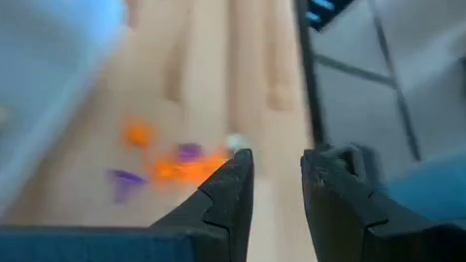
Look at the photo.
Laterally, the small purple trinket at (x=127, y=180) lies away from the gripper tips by 3.8 inches to the left.
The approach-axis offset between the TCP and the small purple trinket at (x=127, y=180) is 3.7 inches.
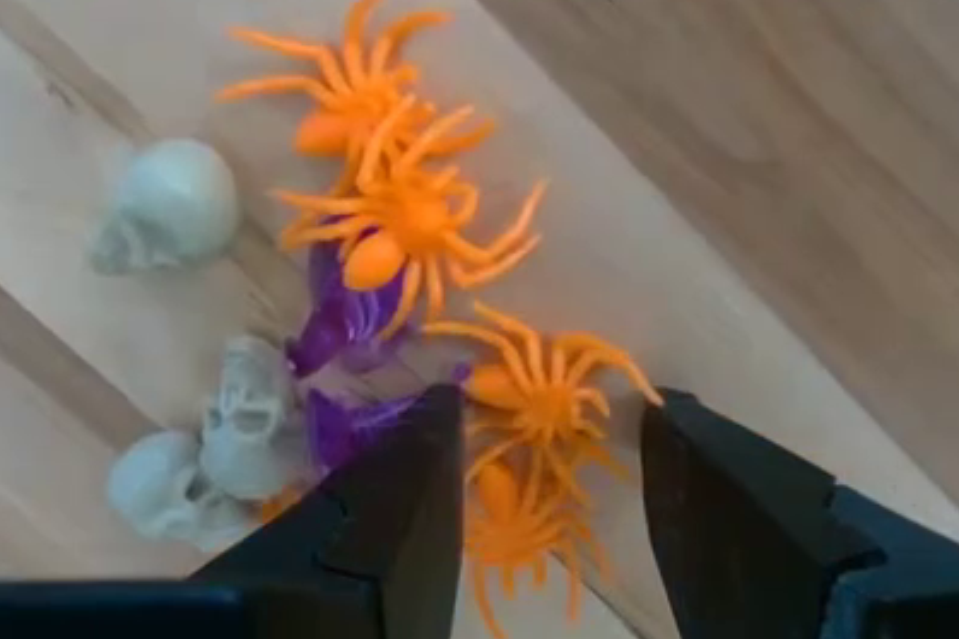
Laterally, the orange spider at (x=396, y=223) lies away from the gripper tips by 0.9 inches to the left.
